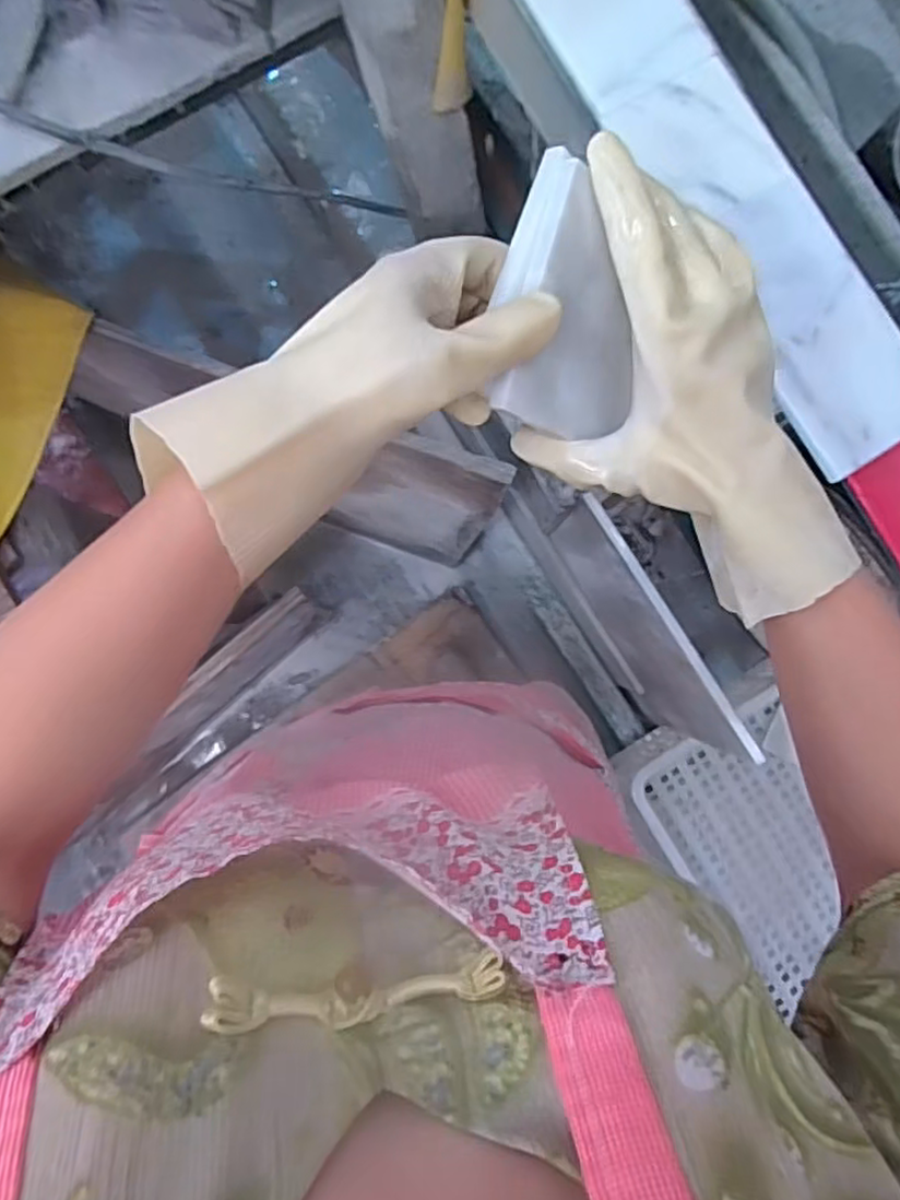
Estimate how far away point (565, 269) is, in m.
0.30
